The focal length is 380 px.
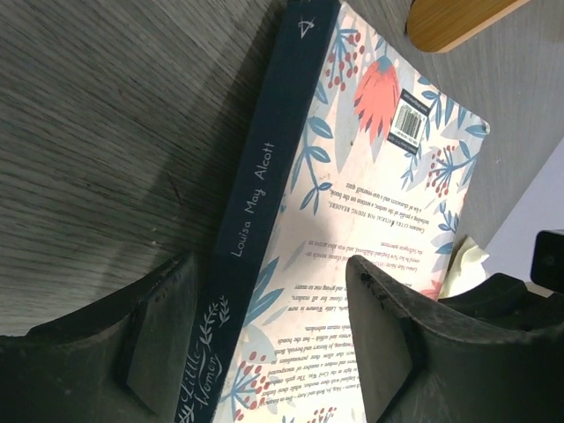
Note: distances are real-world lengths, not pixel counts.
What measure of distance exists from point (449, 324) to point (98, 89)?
11.1 centimetres

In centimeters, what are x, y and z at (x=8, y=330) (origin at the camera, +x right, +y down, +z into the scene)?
(-9.4, 4.1, 12.8)

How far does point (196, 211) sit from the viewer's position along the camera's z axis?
163 millimetres

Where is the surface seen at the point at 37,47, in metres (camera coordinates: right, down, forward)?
(-0.062, -0.042, 0.095)

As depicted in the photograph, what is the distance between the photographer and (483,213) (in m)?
0.578

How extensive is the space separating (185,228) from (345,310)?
3.15 inches

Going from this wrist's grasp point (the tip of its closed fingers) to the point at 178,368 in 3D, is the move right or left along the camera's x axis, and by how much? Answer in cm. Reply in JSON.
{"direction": "left", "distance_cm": 2.7}

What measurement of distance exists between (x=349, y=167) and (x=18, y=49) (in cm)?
11.0

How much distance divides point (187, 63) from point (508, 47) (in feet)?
0.995

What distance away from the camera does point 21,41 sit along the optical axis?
0.093m

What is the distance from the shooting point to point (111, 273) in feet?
0.484

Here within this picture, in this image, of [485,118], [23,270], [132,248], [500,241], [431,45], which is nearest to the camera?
[23,270]

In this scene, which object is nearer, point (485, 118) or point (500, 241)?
point (485, 118)

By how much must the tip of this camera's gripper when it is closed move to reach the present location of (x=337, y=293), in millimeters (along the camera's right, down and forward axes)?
(29, 17, 16)

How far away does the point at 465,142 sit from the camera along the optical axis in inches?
7.89

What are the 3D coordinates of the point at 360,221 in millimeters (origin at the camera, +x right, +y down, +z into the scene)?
(33, 4, 162)

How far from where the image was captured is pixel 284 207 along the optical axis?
13.2cm

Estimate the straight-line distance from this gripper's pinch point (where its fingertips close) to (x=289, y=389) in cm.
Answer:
5.8

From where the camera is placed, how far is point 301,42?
13.2cm

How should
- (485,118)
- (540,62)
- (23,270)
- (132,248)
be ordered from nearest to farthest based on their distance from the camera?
(23,270)
(132,248)
(485,118)
(540,62)

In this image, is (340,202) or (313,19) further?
(340,202)

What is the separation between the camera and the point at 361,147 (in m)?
0.150

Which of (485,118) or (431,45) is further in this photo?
(485,118)

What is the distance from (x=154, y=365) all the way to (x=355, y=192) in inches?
3.87

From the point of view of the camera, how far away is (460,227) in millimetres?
523

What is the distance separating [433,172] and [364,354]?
0.110m

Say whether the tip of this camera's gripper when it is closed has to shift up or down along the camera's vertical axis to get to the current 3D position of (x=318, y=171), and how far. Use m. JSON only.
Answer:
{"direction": "up", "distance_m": 0.033}
